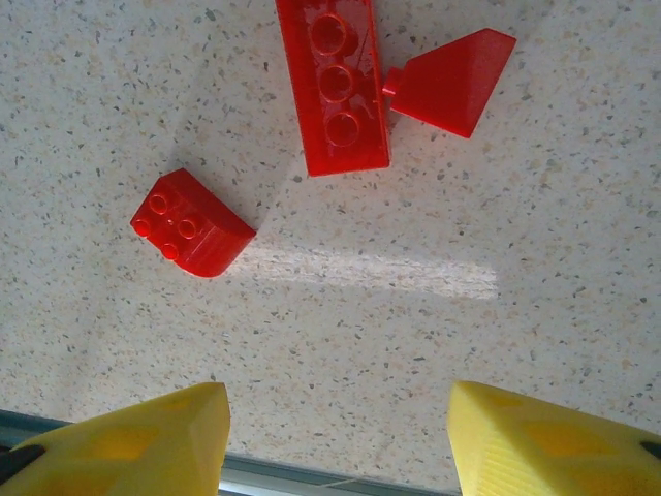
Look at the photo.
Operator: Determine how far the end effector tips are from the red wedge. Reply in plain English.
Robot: Measured from the fingertips, the red wedge is 10.3 cm away.
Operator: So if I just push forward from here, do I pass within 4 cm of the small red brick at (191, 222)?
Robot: No.
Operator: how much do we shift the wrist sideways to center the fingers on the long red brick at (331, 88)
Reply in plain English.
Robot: Measured left/right from the fingertips, the long red brick at (331, 88) sits 0.2 cm to the left.
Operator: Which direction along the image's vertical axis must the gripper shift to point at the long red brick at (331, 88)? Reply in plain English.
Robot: In my own camera frame, to point at the long red brick at (331, 88) I have to go up.
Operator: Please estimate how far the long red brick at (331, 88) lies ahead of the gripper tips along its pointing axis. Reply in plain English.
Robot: Moving straight along its axis, the tool tip reaches the level of the long red brick at (331, 88) after 8.7 cm.
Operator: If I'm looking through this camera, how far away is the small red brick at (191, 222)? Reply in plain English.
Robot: Seen from the camera, the small red brick at (191, 222) lies at a depth of 17.7 cm.
